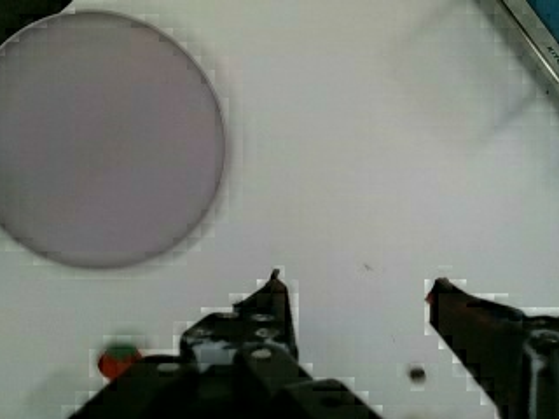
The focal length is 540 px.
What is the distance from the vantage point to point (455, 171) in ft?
1.794

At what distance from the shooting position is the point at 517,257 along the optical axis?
21.51 inches

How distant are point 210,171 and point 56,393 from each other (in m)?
0.270

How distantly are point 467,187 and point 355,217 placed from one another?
4.53 inches

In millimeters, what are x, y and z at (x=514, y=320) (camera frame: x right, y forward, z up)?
(58, 137, -28)

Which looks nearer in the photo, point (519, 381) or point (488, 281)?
point (519, 381)

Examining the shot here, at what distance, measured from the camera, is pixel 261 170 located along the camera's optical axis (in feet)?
1.781

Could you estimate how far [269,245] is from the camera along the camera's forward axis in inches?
21.30

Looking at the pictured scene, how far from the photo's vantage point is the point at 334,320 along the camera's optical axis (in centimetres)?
53.9

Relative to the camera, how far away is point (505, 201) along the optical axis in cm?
54.7

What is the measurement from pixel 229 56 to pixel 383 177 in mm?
197

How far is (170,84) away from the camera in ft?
1.717

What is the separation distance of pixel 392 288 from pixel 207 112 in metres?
0.253

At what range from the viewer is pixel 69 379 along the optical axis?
534 millimetres

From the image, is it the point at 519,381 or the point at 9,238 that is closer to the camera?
the point at 519,381

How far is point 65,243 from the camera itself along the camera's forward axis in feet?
1.713

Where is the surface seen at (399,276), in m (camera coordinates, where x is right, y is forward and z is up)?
(0.118, 0.541, -0.067)

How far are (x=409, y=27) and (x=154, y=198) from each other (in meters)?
0.307

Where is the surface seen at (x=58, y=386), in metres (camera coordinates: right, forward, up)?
(-0.221, 0.534, -0.177)

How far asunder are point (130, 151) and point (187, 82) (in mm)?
88
